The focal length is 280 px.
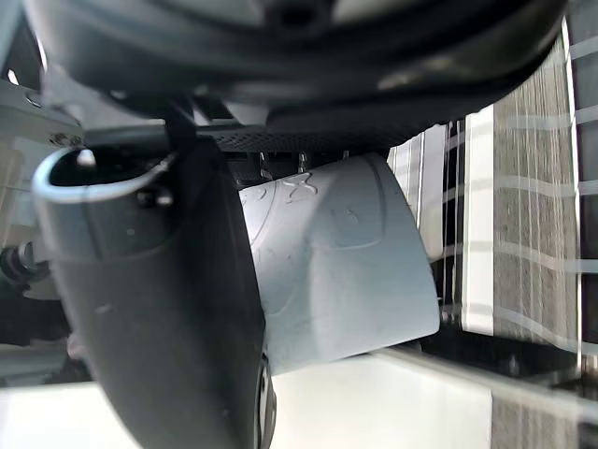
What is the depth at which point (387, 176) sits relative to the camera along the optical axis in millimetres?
88

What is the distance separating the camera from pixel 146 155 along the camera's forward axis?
0.046m

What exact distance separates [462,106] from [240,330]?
64 mm

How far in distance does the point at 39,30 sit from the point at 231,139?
0.045m

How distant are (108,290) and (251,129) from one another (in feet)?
0.163

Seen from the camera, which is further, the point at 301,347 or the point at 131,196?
the point at 301,347

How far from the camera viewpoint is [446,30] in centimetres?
4.0

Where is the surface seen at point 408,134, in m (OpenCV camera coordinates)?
(0.030, -0.028, 0.082)

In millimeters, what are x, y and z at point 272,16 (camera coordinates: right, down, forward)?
(-4, -27, 36)

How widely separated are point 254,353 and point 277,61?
6.0 centimetres

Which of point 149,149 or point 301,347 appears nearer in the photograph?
point 149,149

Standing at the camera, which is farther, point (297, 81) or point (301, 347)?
point (301, 347)

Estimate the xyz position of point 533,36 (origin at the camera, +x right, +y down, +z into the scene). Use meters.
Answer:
(0.037, -0.031, 0.044)

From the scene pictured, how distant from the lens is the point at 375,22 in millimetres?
39

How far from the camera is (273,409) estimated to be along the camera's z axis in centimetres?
8.2

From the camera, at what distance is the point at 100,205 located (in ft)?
0.121

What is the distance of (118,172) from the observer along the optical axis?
45 millimetres

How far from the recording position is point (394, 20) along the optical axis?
0.041 m

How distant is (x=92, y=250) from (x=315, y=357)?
61mm

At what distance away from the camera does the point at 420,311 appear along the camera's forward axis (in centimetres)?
7.9

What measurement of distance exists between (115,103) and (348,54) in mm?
37
